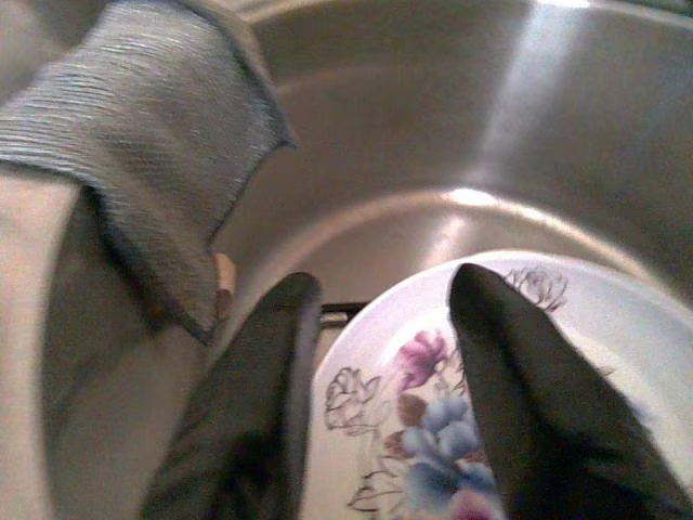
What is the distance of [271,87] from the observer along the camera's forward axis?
0.213 metres

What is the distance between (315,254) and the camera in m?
0.290

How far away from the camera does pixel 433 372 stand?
20.4cm

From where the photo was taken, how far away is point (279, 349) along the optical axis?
0.223 ft

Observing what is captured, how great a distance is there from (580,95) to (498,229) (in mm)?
94

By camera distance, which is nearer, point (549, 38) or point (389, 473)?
point (389, 473)

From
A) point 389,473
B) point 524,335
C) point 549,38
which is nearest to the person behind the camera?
point 524,335

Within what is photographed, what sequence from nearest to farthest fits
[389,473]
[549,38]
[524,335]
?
[524,335], [389,473], [549,38]

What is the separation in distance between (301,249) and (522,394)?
23.1 cm

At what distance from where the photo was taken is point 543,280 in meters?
0.222

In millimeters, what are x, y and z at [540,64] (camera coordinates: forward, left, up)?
(257, -114, 112)

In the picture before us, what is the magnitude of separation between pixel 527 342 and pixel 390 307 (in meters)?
0.153

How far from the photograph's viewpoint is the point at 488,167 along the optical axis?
0.297 metres

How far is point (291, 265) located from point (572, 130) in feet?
0.634

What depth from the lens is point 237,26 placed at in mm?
197

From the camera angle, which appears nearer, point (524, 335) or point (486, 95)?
point (524, 335)

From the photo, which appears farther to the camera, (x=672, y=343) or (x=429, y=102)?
(x=429, y=102)

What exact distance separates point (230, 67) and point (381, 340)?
0.468 feet

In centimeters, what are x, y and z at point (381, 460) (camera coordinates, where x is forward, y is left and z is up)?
(18.6, -1.5, -8.7)

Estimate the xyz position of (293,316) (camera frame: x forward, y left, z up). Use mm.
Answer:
(76, 9, -11)

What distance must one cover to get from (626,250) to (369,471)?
0.225 meters

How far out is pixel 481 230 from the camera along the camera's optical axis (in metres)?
0.302

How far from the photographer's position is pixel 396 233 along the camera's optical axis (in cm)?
30.0
